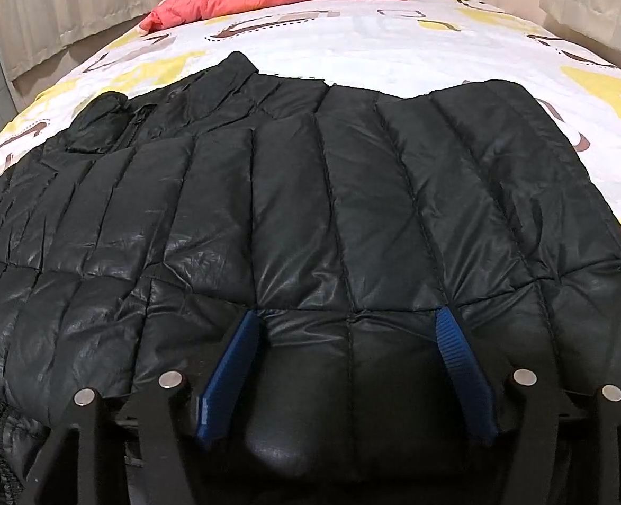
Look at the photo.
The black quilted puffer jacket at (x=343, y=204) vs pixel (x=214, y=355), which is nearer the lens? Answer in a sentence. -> The nearer to the camera, of the black quilted puffer jacket at (x=343, y=204) and pixel (x=214, y=355), is pixel (x=214, y=355).
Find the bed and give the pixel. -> (x=450, y=35)
